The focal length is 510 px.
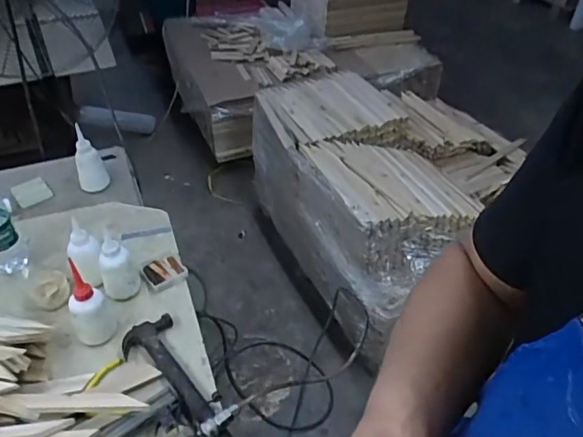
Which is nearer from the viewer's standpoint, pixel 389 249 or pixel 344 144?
pixel 389 249

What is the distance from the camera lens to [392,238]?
4.310 ft

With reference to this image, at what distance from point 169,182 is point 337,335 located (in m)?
1.065

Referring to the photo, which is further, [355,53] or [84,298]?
[355,53]

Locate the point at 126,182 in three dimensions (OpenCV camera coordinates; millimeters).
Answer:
(-400, -88, 1227)

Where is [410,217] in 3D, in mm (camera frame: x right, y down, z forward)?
(309, -3, 1323)

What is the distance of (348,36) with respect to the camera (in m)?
2.377

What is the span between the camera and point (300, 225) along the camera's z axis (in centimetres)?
168.0

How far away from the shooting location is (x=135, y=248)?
100.0 centimetres

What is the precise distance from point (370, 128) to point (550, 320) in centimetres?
133.1

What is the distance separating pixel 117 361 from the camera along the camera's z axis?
815 millimetres

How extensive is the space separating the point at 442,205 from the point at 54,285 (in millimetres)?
995

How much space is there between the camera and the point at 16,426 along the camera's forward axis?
2.253 feet

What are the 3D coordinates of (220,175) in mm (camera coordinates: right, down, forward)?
(-319, -196, 2287)

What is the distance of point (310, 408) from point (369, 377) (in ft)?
0.637

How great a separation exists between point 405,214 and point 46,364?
34.99 inches

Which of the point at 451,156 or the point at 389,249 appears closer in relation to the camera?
the point at 389,249

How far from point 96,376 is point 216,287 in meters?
0.968

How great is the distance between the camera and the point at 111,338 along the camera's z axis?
85.5 cm

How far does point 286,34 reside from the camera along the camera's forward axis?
2.507 meters

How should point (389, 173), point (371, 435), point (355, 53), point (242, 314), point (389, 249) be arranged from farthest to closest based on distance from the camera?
point (355, 53) > point (242, 314) > point (389, 173) > point (389, 249) > point (371, 435)

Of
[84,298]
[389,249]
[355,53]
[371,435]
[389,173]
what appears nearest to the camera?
[371,435]

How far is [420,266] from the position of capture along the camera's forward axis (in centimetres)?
135.5
